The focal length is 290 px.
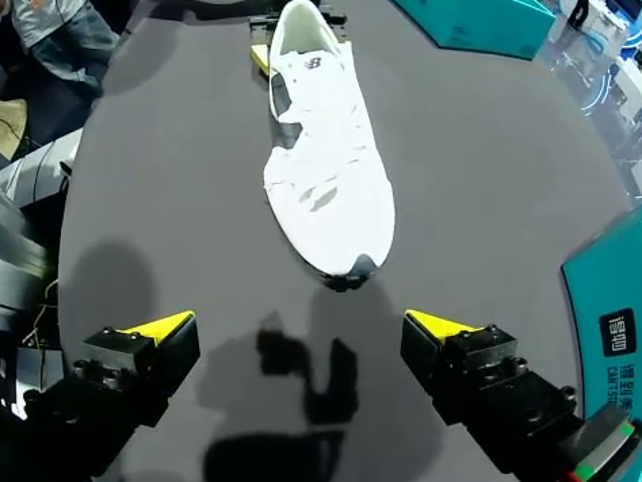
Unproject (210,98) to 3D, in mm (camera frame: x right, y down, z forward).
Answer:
(-146, -189, 328)

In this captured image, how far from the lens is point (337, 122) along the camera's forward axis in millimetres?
218

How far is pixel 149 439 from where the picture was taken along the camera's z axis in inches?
7.66

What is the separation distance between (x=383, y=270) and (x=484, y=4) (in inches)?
18.61

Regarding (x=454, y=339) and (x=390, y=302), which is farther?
(x=390, y=302)

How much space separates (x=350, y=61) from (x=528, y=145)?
30.2 cm

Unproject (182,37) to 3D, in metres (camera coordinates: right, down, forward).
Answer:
(-0.252, -0.372, 0.384)

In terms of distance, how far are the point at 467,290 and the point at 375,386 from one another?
0.130 m

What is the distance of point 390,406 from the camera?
0.224 metres

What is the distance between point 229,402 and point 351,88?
30.3cm

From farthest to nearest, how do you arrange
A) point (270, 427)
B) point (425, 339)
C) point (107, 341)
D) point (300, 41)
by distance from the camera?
point (300, 41)
point (270, 427)
point (425, 339)
point (107, 341)

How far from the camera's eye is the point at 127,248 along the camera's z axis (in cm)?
25.7

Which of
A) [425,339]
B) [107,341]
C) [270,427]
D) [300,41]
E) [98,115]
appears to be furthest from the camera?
[98,115]

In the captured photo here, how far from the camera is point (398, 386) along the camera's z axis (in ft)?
0.757

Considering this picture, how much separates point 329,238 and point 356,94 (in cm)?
13.6

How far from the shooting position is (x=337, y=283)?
26.0 cm

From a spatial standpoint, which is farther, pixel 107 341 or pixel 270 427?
pixel 270 427

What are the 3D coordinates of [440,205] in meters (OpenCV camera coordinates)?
(0.131, -0.037, 0.292)

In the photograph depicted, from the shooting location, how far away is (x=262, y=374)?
23.0 cm

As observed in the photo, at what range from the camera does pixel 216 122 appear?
0.314m

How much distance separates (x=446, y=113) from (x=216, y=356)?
0.399 m

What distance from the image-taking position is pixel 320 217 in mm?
218

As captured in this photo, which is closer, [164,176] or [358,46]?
[164,176]
